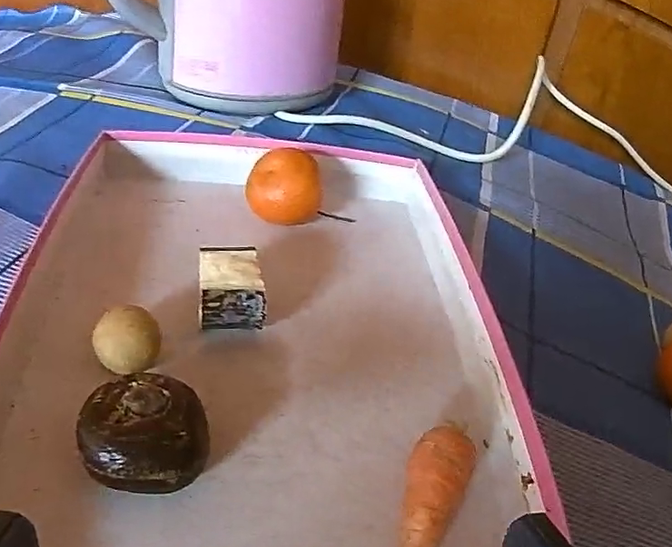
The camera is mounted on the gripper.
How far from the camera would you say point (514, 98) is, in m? ~0.523 m
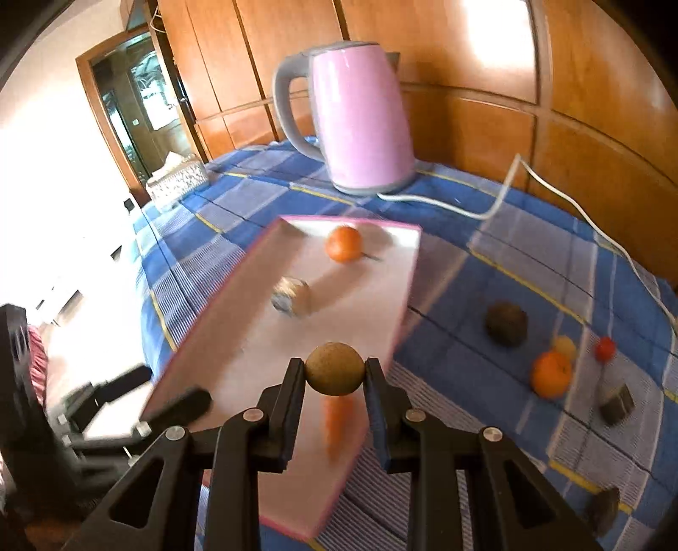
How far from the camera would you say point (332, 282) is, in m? ~0.267 m
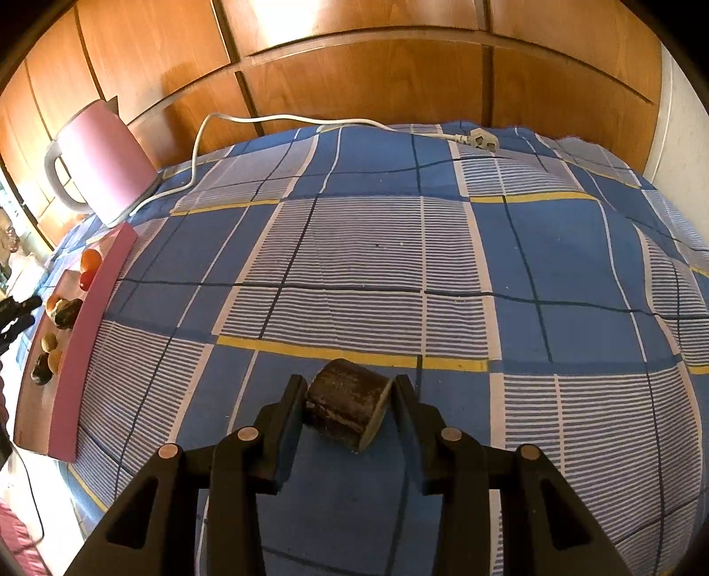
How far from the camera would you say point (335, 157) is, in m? ~0.279 m
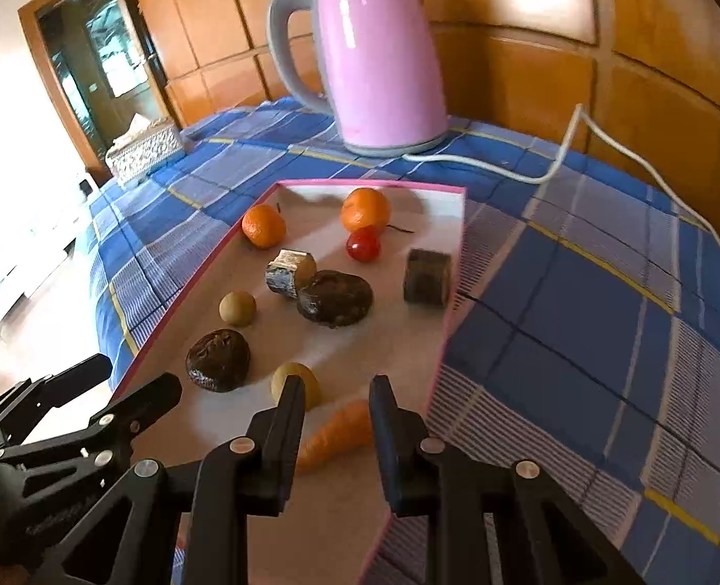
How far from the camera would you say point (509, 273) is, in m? ~0.216 m
